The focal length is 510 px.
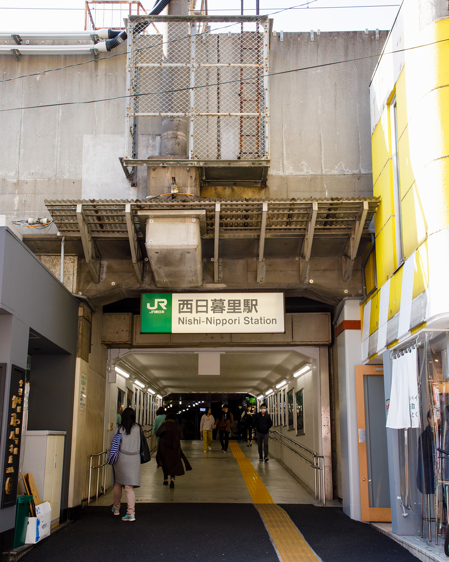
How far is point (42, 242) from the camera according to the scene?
8320mm

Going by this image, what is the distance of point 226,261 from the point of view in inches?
345

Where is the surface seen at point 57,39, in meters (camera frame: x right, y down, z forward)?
(-3.10, -4.48, 9.45)

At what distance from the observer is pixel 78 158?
9.07 metres

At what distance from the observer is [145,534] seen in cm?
654

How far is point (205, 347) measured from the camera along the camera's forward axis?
10680 mm

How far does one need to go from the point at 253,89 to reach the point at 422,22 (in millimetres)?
3499

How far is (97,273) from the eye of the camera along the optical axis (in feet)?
28.0

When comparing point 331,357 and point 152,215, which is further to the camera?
point 331,357

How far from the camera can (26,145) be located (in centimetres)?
904

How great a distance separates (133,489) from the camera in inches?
291

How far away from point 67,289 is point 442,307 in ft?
18.6

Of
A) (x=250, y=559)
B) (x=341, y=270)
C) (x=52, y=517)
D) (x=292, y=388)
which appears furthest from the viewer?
(x=292, y=388)

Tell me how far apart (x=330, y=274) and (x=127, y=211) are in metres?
3.53

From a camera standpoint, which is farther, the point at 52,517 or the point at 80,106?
the point at 80,106

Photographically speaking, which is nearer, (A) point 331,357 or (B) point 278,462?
(A) point 331,357

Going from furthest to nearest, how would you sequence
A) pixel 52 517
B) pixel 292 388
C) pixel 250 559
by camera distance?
1. pixel 292 388
2. pixel 52 517
3. pixel 250 559

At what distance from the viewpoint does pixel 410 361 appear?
19.3 ft

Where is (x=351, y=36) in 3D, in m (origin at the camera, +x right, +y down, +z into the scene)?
(2.33, -4.49, 9.37)

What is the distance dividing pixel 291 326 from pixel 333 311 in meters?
0.87

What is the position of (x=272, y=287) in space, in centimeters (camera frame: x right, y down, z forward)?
(82, 12, 868)

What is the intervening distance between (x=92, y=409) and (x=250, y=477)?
4789mm

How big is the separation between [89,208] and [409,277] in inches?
179
